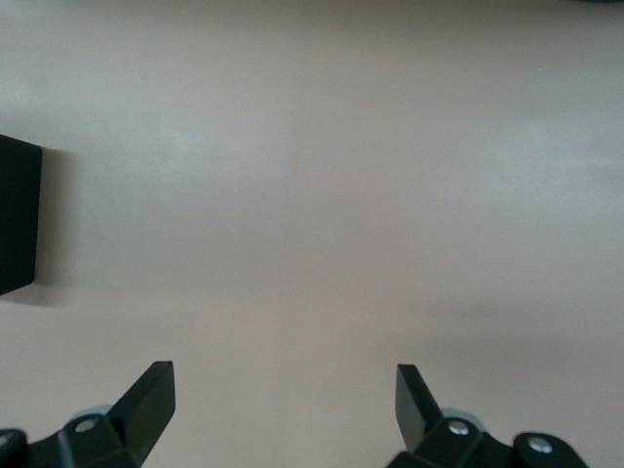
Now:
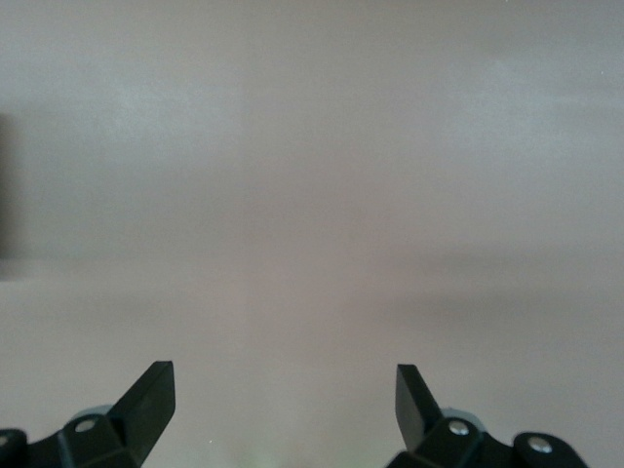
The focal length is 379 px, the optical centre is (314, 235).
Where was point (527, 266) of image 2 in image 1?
[561, 321]
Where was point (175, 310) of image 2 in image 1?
[207, 346]
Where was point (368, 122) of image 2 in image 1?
[406, 174]
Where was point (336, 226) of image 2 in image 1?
[371, 271]
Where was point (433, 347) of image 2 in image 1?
[463, 399]
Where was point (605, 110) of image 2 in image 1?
out of view
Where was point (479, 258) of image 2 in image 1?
[511, 311]
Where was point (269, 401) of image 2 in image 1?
[293, 445]
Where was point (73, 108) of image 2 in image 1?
[132, 149]
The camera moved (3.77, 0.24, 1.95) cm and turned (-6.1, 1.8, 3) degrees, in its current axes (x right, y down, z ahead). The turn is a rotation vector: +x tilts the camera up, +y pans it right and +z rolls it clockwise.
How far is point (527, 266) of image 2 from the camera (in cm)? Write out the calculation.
In image 1: (561, 321)
Lens distortion: small
Without the rotation = (561, 321) rotated by (6.1, -1.8, -3) degrees = (544, 266)
Shift in x = 544 - 527 = 17 px
Pixels from centre = 544 - 314 = 230 px
Depth = (focal length · move right - pixels from centre · move ahead) / shift = (379 · 3.77 - 230 · 1.95) / 17 = (1428.83 - 448.5) / 17 = 980.33 / 17 = 57.7 cm
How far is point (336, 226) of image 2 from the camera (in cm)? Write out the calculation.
In image 1: (371, 271)
Lens distortion: small
Without the rotation = (371, 271) rotated by (6.1, -1.8, -3) degrees = (359, 228)
Shift in x = 359 - 336 = 23 px
Pixels from centre = 359 - 314 = 45 px
Depth = (focal length · move right - pixels from centre · move ahead) / shift = (379 · 3.77 - 45 · 1.95) / 23 = (1428.83 - 87.75) / 23 = 1341.08 / 23 = 58.3 cm
